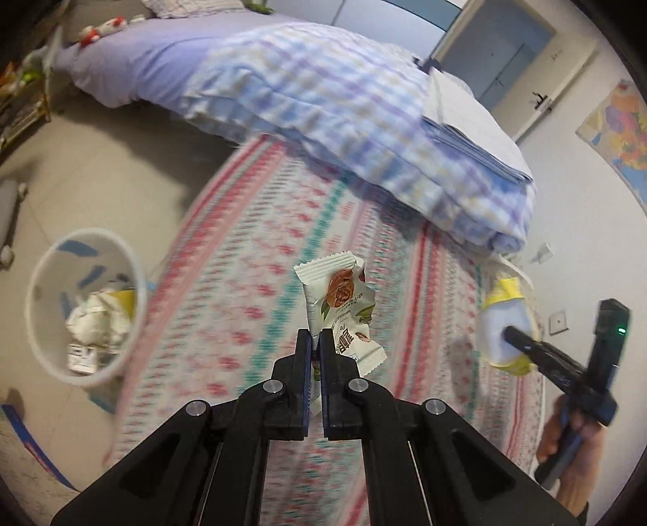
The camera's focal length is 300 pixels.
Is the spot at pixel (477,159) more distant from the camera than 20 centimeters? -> yes
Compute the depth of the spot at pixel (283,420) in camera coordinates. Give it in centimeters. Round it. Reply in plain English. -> Seen from the camera, the spot at pixel (283,420) lies at a depth of 6 centimeters.
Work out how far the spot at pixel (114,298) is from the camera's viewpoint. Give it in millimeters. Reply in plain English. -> The distance between the lens and the spot at pixel (114,298) is 254 millimeters.
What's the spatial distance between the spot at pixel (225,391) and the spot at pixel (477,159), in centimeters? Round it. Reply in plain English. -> Measured in 3D, the distance from the spot at pixel (225,391) to the spot at pixel (477,159) is 44 centimeters.
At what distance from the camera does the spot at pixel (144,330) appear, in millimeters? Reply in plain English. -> The distance from the camera to the spot at pixel (144,330) is 201 millimeters.
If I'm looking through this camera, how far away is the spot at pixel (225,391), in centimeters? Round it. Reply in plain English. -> Measured from the camera, the spot at pixel (225,391) is 21 centimeters away.
